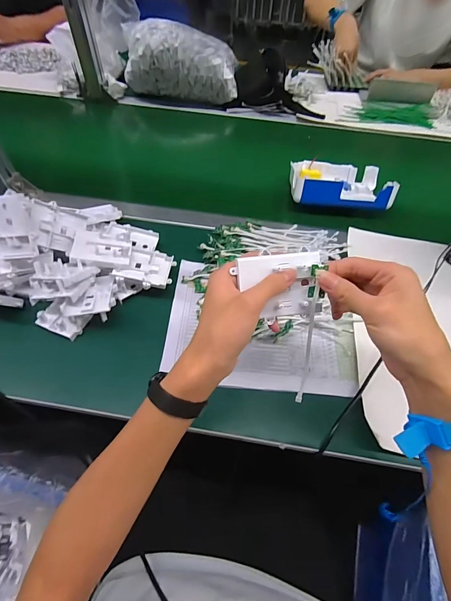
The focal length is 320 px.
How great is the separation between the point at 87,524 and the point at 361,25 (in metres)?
1.44

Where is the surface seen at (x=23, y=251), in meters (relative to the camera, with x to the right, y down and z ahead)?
(-0.276, -0.067, 0.439)

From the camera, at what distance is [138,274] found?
469 millimetres

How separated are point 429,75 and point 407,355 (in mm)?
1078

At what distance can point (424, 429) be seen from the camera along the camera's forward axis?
260mm

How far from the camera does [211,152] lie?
96.5 cm

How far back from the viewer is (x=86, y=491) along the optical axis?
0.28m

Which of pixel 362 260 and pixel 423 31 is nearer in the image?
pixel 362 260

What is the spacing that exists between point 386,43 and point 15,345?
133.0 centimetres

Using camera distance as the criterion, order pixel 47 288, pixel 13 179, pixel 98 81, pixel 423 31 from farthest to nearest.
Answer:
pixel 423 31, pixel 98 81, pixel 13 179, pixel 47 288

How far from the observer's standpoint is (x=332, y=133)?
0.85 m

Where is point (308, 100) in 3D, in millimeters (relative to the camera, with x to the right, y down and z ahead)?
(227, -546, 880)

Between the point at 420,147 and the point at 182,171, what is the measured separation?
700 millimetres

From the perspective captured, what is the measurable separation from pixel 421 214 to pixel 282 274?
923 mm

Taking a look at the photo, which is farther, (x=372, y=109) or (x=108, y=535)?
(x=372, y=109)

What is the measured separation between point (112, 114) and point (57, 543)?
0.97 meters

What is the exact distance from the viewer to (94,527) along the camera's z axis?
0.28 meters

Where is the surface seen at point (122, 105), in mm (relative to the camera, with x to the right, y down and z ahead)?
(-277, -526, 869)

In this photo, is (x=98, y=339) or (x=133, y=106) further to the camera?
(x=133, y=106)

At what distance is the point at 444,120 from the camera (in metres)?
0.85

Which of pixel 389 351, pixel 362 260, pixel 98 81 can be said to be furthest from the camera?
pixel 98 81

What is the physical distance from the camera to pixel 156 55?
77.8cm

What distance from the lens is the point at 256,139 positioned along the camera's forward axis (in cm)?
89.2
